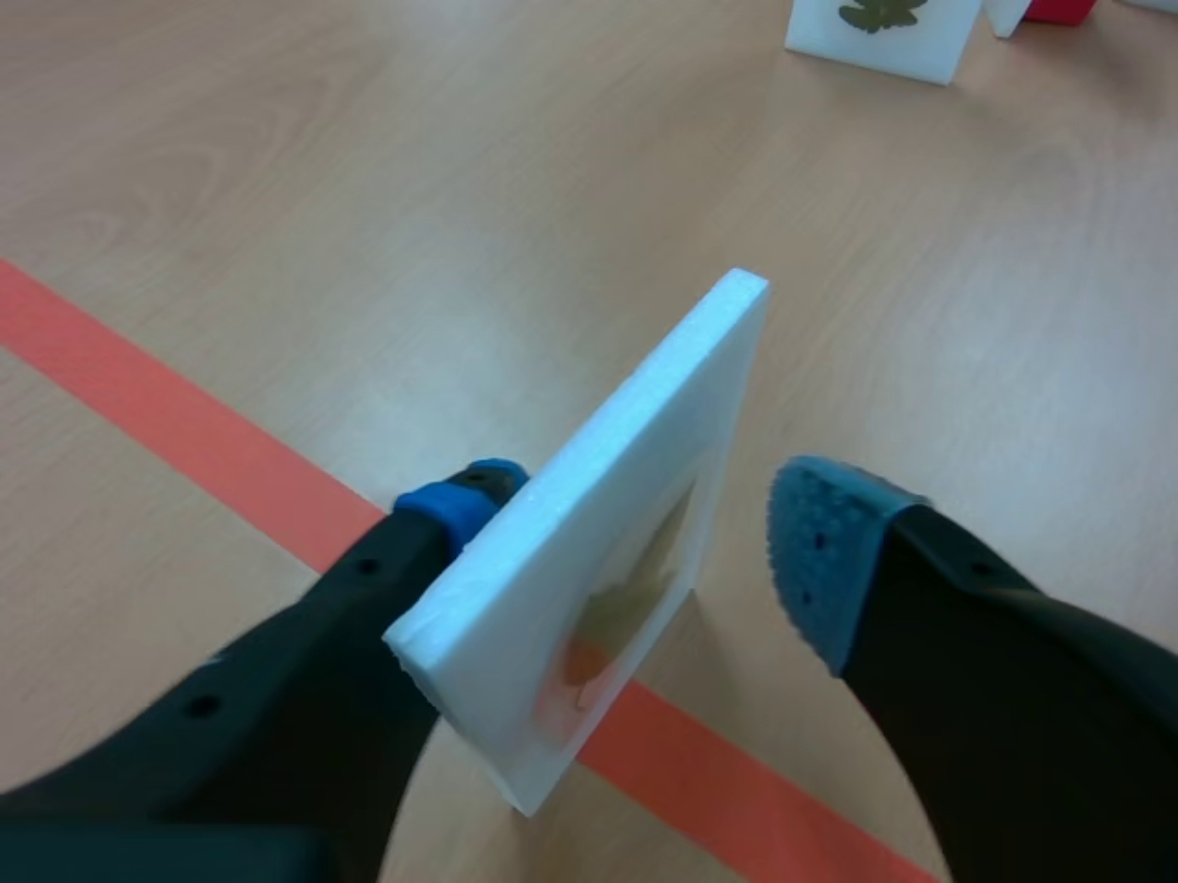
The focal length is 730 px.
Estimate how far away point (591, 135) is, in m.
0.245
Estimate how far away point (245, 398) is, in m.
0.184
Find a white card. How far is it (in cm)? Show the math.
Position in the image: (910, 37)
Opposite edges: (786, 42), (965, 42)
Size in pixels = 965 - 786 = 179 px
Real size: about 6.3 cm
Depth = focal length * real size / size in pixels = 730 * 6.3 / 179 = 25.7 cm
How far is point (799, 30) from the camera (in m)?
0.270
